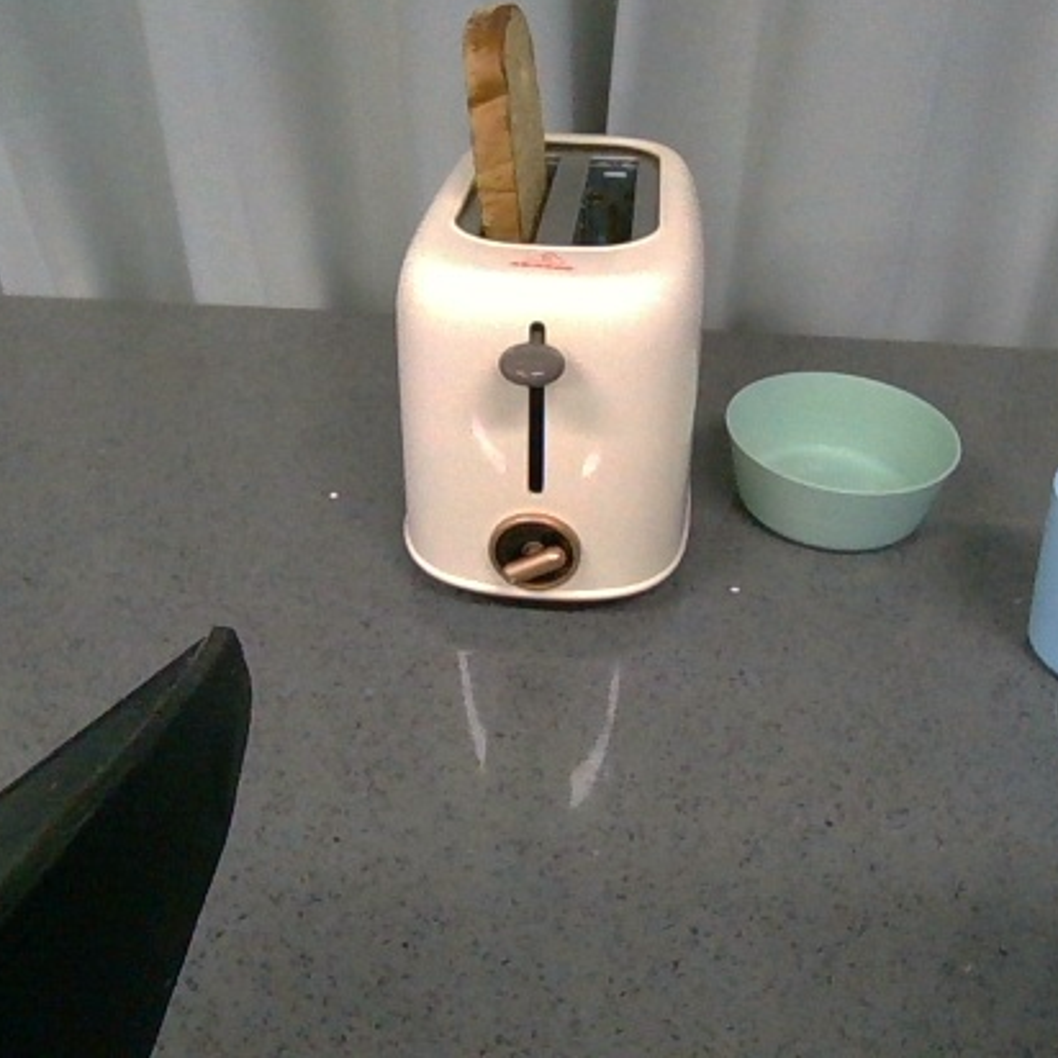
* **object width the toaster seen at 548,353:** 12.1 centimeters
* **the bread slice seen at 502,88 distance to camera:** 42.2 centimeters
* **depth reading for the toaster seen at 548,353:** 38.1 centimeters
